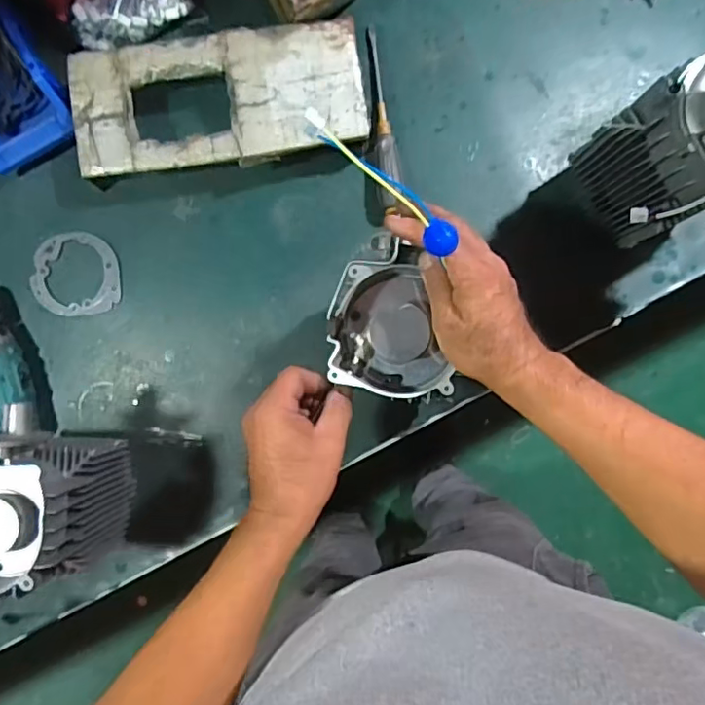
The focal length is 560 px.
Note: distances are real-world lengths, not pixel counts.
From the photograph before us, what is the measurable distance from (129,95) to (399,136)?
31.3cm

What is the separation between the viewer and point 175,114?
68.3 centimetres

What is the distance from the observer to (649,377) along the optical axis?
1391 millimetres

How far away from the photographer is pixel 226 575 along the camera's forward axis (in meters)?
0.387

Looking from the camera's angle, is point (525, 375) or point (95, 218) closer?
point (525, 375)

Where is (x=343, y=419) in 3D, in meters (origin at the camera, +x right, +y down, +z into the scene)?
(-0.008, 0.055, 0.463)

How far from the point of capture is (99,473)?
56.8 centimetres

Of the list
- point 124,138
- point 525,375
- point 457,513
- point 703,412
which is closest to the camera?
point 525,375

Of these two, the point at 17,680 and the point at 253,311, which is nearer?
the point at 253,311

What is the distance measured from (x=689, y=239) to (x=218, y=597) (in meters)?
0.645

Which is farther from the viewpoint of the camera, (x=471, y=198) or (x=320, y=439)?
(x=471, y=198)

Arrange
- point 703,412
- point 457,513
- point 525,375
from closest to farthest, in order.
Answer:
point 525,375
point 457,513
point 703,412

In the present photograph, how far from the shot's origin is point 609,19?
2.239 ft

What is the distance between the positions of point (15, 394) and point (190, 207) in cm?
29.2

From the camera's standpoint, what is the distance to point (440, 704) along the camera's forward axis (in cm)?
23.5

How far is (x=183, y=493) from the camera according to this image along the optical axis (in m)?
0.678

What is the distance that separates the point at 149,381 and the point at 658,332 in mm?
1204

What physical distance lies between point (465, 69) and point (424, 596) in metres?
0.606

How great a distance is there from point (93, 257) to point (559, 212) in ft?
1.817

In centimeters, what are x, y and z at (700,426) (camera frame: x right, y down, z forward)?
(83.3, 17.6, 134.5)

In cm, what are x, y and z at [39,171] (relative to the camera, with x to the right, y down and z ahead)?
(-38.7, -22.4, 69.6)

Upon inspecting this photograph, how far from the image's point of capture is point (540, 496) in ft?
4.470

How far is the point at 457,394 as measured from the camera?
2.182 feet
